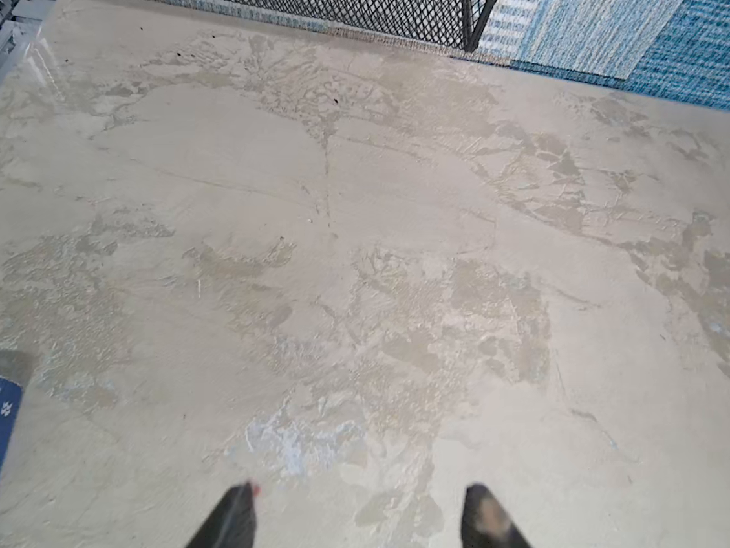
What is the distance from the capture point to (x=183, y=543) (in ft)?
0.727

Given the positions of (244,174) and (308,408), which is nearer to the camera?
(308,408)

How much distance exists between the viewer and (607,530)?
25.9cm

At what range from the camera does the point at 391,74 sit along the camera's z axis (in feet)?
1.330

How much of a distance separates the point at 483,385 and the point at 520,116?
0.250 metres

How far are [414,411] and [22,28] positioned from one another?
1.442 feet

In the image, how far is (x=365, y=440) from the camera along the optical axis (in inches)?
10.15

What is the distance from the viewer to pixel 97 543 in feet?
0.708

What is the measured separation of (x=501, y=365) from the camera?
0.293 meters

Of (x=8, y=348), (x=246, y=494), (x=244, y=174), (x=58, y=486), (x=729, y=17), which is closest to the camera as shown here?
(x=246, y=494)

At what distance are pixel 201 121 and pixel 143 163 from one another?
56mm

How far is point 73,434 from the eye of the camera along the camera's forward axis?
0.767 ft

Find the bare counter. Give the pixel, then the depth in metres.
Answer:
(365, 222), 0.325 metres

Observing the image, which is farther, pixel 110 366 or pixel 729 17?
pixel 729 17

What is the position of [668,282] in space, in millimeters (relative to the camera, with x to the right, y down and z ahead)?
(239, 6, 348)

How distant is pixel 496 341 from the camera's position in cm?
30.0

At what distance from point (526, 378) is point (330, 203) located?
0.180m

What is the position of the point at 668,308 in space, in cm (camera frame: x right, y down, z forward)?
(23.1, 2.4, 33.7)
